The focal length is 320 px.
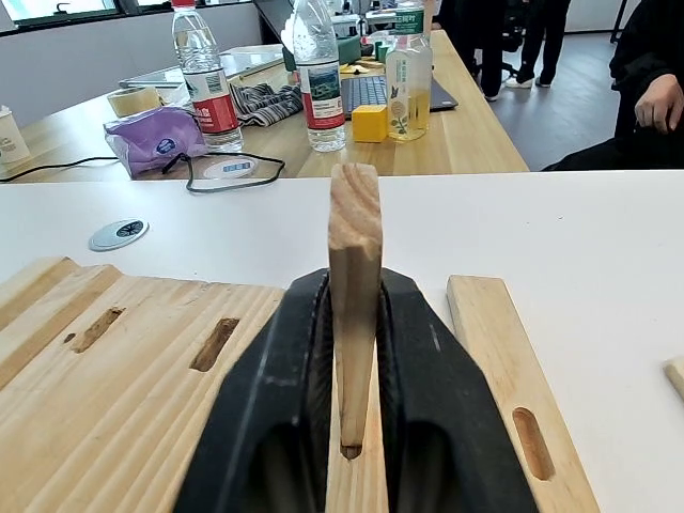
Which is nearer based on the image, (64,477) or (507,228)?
(64,477)

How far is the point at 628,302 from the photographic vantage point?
0.710ft

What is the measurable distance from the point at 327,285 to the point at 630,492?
0.166m

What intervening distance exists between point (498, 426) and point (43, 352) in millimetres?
262

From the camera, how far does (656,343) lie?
19.1cm

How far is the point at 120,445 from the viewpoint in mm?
153

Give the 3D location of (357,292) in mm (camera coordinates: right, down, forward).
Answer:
(2, 7, 80)

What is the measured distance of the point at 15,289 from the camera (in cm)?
26.0

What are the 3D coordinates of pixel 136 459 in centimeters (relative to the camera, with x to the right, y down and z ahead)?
(-9.7, 8.8, 14.7)

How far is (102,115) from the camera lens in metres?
0.842

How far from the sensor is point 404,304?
0.262ft

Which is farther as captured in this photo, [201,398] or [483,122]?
[483,122]

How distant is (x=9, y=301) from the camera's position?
250 millimetres

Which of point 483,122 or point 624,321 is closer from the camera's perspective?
point 624,321

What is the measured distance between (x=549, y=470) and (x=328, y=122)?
1.600 ft

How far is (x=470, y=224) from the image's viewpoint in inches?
11.88

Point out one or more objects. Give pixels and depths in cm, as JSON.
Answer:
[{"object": "crossbar", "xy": [353, 241], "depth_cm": 7.3}]

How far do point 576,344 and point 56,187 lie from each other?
2.080 feet
